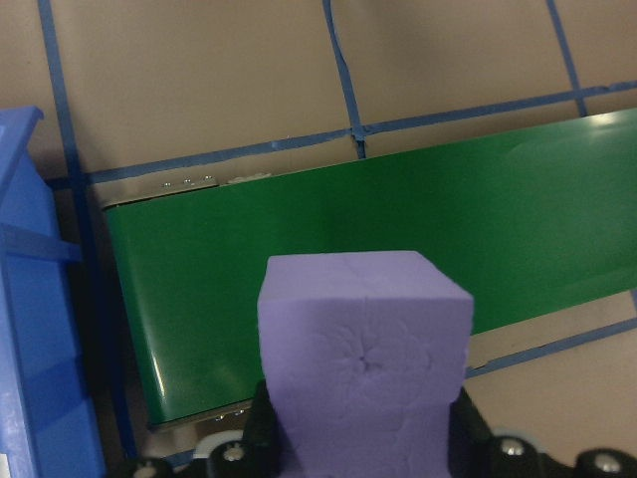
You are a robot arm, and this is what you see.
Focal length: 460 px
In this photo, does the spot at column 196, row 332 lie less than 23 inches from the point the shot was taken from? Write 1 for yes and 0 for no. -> 1
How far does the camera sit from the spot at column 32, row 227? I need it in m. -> 0.30 meters
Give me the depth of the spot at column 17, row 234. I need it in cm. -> 27 centimeters
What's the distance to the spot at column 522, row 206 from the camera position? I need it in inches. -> 14 inches
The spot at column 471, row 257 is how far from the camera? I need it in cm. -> 35 centimeters
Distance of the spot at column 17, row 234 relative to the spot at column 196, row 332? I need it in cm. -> 12 centimeters
